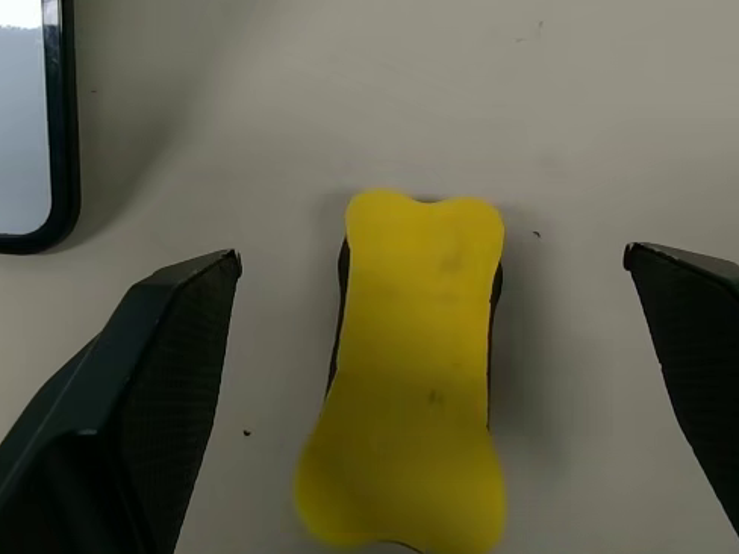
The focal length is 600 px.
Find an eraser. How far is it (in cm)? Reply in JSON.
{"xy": [418, 362], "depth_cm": 11.6}
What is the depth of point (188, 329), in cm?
7.8
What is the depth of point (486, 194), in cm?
14.9
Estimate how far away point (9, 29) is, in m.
0.129
